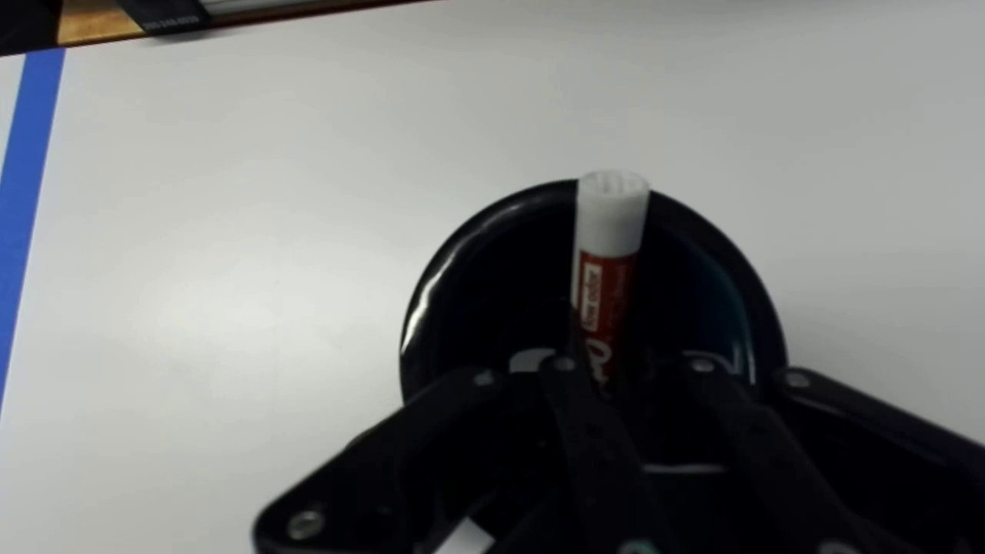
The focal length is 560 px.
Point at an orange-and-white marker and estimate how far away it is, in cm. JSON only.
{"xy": [613, 191], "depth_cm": 14.7}
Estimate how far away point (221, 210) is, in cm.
27.8
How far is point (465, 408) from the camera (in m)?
0.110
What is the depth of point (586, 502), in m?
0.077
